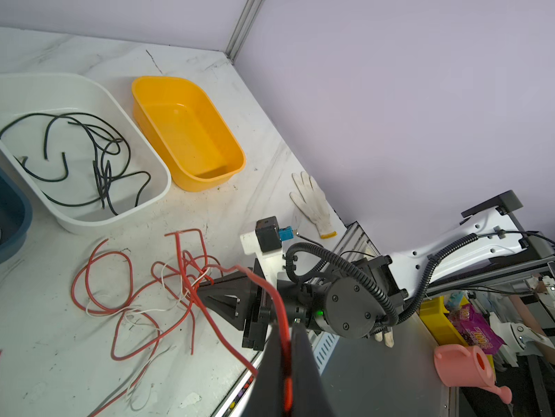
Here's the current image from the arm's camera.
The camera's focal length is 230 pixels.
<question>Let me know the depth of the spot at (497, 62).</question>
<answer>18.7in</answer>
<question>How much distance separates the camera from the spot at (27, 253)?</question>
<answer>12.9in</answer>
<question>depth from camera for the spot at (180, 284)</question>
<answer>16.2in</answer>
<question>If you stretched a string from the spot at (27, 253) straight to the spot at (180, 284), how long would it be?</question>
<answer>7.7in</answer>
